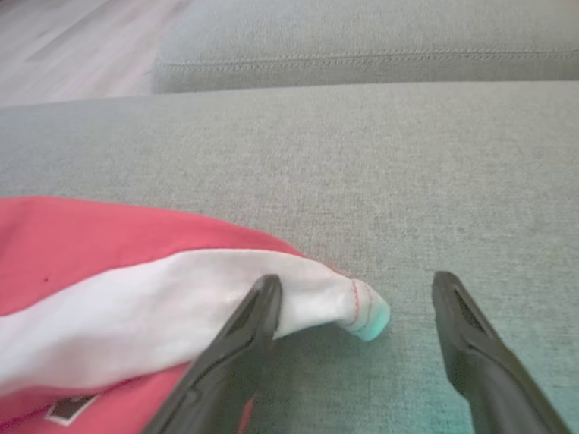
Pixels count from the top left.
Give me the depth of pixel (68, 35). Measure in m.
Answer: 1.742 meters
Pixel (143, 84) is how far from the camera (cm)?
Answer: 126.2 centimeters
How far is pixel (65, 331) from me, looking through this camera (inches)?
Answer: 3.9 inches
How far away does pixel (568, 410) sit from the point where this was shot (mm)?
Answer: 95 millimeters
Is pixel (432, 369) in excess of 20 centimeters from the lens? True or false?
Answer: false
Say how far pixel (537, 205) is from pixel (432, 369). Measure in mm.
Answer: 96 millimeters
